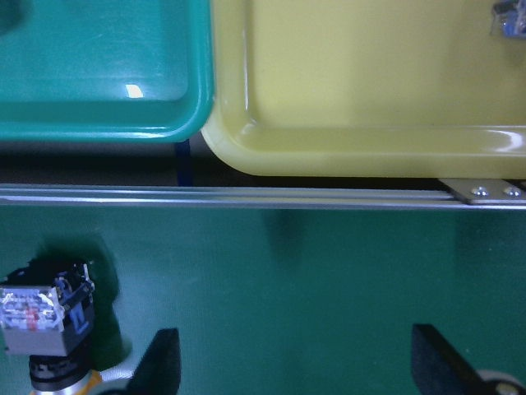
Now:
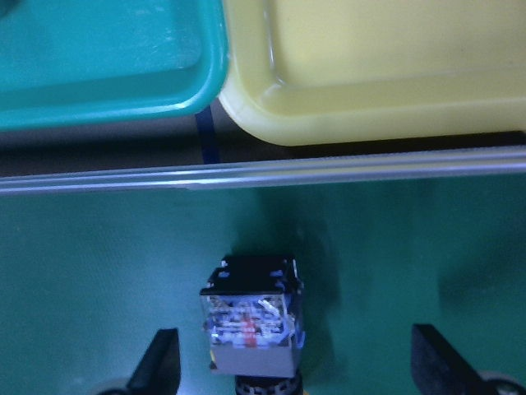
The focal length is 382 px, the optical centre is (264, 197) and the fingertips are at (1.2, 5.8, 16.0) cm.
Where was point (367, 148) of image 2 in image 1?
[319, 182]
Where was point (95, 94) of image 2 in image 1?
[85, 115]
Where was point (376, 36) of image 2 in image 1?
[332, 93]
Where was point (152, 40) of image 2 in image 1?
[143, 74]
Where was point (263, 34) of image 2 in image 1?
[242, 81]
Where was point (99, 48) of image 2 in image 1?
[92, 75]
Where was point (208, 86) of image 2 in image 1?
[193, 121]
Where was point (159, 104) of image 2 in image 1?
[144, 130]
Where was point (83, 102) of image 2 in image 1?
[73, 122]
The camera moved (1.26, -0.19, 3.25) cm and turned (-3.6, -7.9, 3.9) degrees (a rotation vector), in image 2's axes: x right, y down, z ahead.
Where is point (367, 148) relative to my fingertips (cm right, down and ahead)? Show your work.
In image 1: (319, 182)
Lens distortion: small
Without the rotation = (319, 182) rotated by (3.6, 7.9, -3.9) degrees = (373, 151)
Shift in x = 373 - 367 = 6 px, too small to triangulate
Depth: about 18.3 cm
Right of the camera = (x - centre x) * depth / focal length = (367 - 264) * 18.3 / 382 = 4.9 cm
Down from the camera = (y - centre y) * depth / focal length = (148 - 197) * 18.3 / 382 = -2.3 cm
Offset = (right, down, depth) - fingertips = (4.9, -2.3, 18.3) - (1.2, 5.8, 16.0) = (3.7, -8.1, 2.3) cm
Would closing now pinch that exact spot? no
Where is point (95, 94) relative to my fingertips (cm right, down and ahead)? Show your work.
In image 1: (85, 115)
Lens distortion: small
Without the rotation = (85, 115) rotated by (3.6, 7.9, -3.9) degrees = (138, 105)
Shift in x = 138 - 95 = 43 px
Pixels from centre = 138 - 264 = -126 px
Depth = (focal length * move right - pixels from centre * move ahead) / shift = (382 * 1.26 - (-126) * 3.25) / 43 = (481.32 - (-409.5)) / 43 = 890.82 / 43 = 20.7 cm
Right of the camera = (x - centre x) * depth / focal length = (95 - 264) * 20.7 / 382 = -9.2 cm
Down from the camera = (y - centre y) * depth / focal length = (94 - 197) * 20.7 / 382 = -5.6 cm
Offset = (right, down, depth) - fingertips = (-9.2, -5.6, 20.7) - (1.2, 5.8, 16.0) = (-10.4, -11.4, 4.7) cm
Would closing now pinch that exact spot? no
